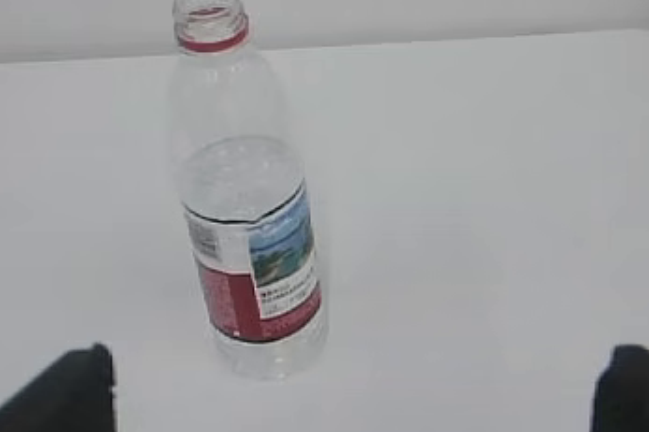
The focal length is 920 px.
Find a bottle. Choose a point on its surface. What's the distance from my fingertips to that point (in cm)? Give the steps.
Where the fingertips would meet: pixel (347, 379), depth ≈ 12.1 cm
Bottle: pixel (244, 187), depth ≈ 40.9 cm
Ahead = object depth − fingertip depth = 40.9 − 12.1 = 28.8 cm
Right of the fingertips ≈ -4.9 cm
Down from the fingertips ≈ -2.5 cm
Distance = √(ahead² + right² + down²) = √(28.8² + (-4.9)² + (-2.5)²) = 29.3 cm
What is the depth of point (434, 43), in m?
0.71
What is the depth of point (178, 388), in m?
0.48
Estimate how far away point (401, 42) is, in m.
0.74
